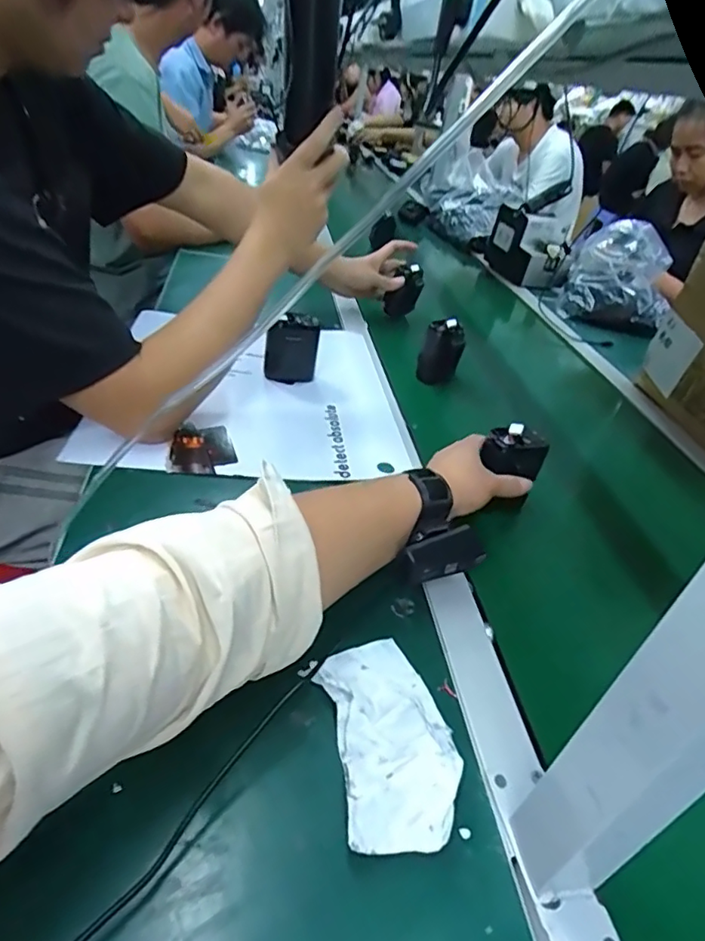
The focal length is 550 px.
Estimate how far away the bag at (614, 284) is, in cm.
121.7
